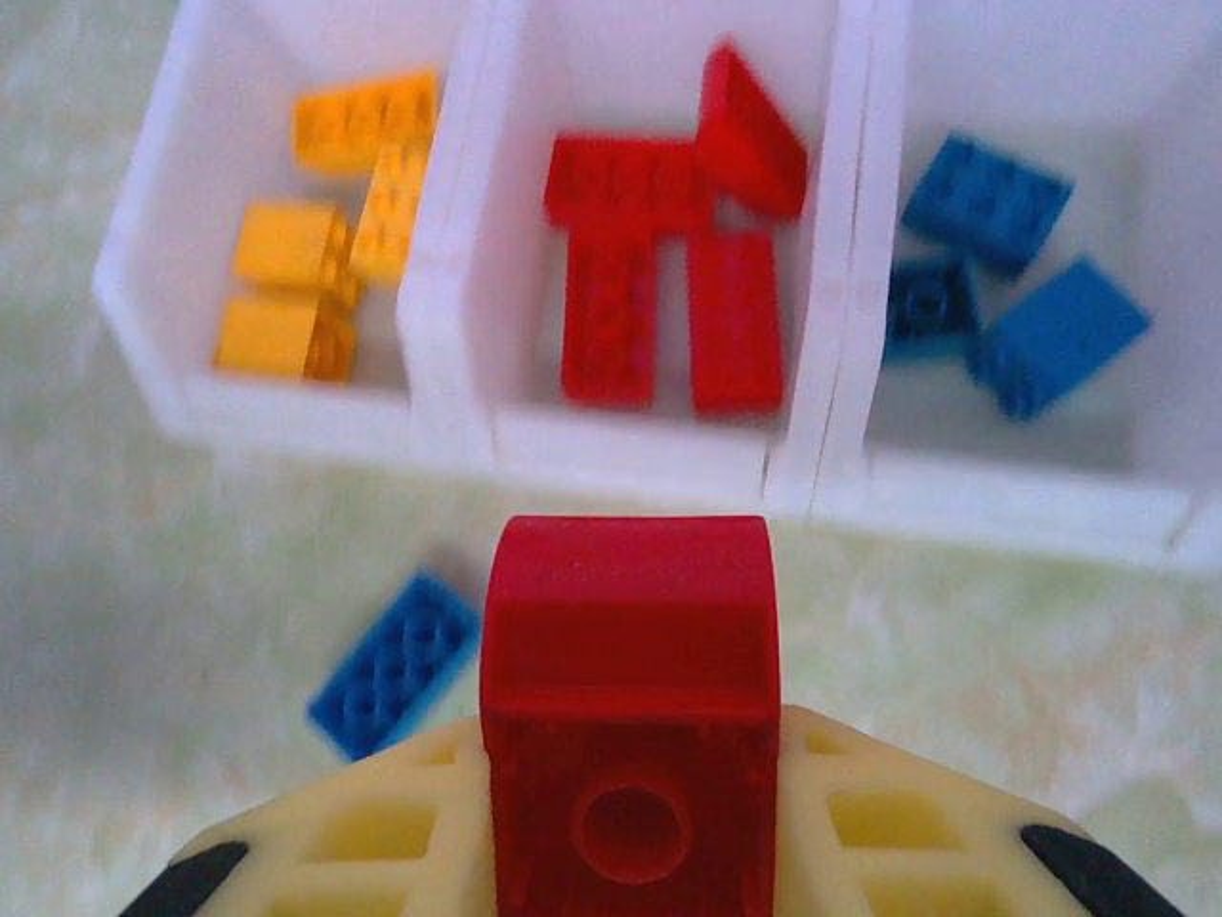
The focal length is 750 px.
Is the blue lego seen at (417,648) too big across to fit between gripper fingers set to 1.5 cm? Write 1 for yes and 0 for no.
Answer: 1
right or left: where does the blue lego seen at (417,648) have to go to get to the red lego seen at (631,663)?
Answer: right
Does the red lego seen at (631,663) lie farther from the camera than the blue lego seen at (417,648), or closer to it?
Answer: closer
